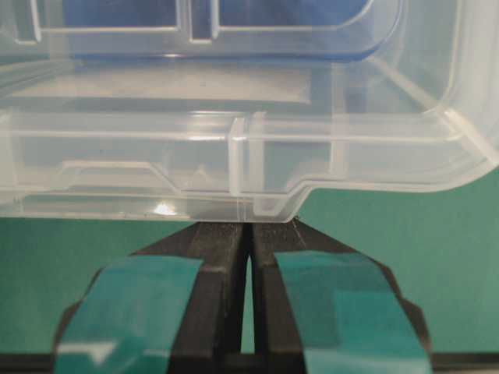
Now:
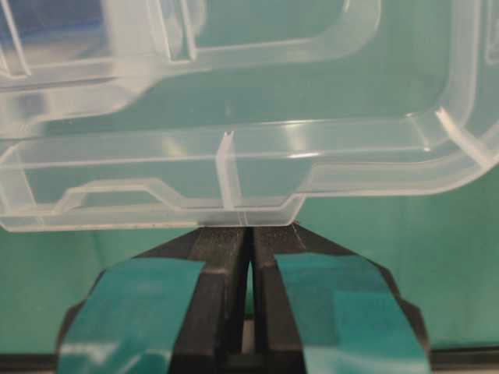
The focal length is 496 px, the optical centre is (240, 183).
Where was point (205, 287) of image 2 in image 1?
on the gripper
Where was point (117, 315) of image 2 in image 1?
on the gripper
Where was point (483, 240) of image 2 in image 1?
out of view
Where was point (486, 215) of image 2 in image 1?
out of view
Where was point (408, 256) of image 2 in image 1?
out of view
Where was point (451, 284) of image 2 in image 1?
out of view
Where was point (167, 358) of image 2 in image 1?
on the gripper
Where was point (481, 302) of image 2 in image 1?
out of view
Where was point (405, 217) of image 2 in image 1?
out of view
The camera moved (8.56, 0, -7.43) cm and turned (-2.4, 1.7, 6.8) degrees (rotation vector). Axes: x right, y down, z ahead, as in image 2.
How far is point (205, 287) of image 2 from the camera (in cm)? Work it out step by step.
Same point in image 1: it moves with the camera, so can't triangulate
Depth by eye ≈ 7.9 cm
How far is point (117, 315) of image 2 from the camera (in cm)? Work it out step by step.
Same point in image 1: it moves with the camera, so can't triangulate
Depth by eye ≈ 7.1 cm
